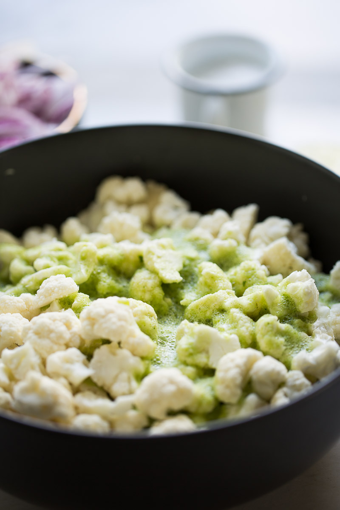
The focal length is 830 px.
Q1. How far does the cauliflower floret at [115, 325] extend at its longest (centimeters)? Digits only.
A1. 4.7

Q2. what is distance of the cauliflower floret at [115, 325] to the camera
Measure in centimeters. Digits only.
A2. 47.9

